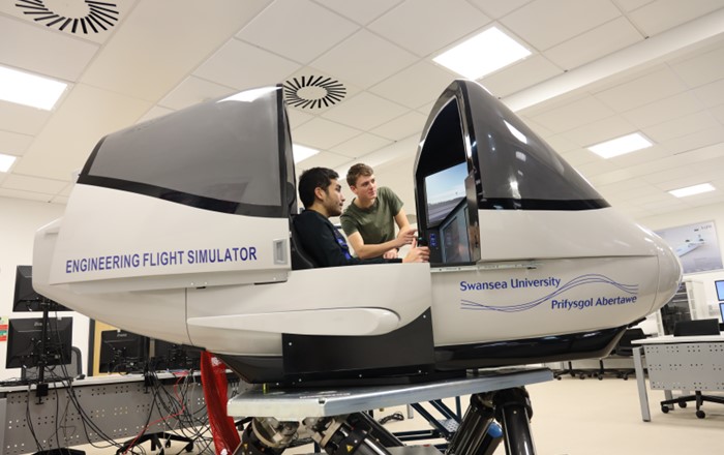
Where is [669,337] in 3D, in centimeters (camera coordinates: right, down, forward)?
(289, 103, 453)

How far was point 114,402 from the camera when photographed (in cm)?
359

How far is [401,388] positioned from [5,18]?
4.07 m

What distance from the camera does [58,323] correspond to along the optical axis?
3.73 metres

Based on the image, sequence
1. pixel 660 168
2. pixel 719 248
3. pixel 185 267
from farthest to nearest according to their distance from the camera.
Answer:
pixel 719 248, pixel 660 168, pixel 185 267

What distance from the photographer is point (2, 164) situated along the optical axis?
622 cm

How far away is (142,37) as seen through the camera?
12.5 ft

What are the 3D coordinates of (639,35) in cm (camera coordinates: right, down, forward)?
(247, -171, 429)

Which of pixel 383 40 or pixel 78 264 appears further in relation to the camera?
pixel 383 40

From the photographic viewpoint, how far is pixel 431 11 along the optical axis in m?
3.73

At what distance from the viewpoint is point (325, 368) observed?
3.92ft

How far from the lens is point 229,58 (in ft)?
13.7

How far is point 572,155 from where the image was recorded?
7141 mm

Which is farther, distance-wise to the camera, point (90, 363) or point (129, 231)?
point (90, 363)

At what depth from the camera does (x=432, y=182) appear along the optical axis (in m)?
1.98

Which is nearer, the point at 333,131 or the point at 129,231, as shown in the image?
the point at 129,231

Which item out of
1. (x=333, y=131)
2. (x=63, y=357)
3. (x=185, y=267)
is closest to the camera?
(x=185, y=267)

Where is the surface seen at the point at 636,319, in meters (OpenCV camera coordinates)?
(0.80, 0.27, 1.40)

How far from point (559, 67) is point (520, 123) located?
386 cm

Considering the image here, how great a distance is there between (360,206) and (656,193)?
8.75m

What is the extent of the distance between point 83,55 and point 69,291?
11.7 ft

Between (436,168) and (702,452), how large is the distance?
2.80 metres

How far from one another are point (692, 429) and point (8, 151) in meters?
7.61
